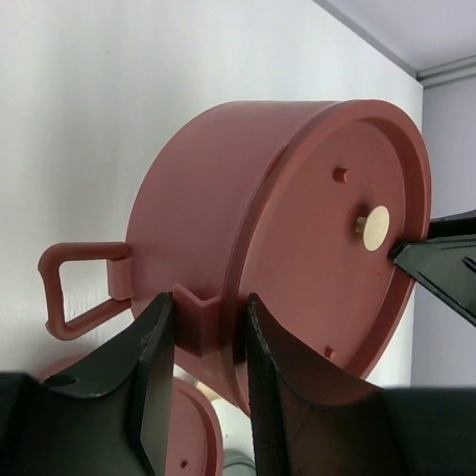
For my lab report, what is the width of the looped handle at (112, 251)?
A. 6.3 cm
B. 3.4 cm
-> B.
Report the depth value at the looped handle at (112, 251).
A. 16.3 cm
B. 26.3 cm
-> A.
